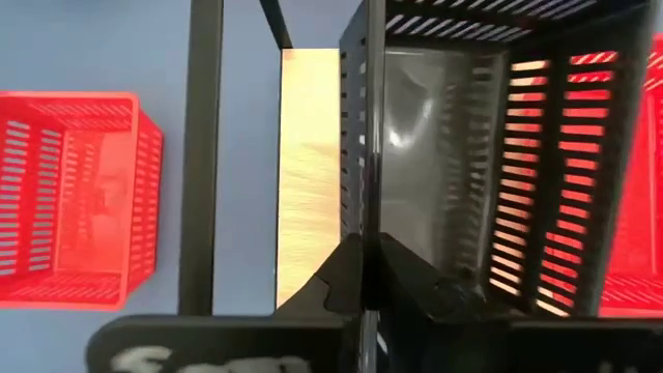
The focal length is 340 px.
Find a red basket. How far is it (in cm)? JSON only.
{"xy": [81, 140], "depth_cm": 29.0}
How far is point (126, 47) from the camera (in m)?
0.296
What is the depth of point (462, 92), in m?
0.191
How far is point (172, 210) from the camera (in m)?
0.286
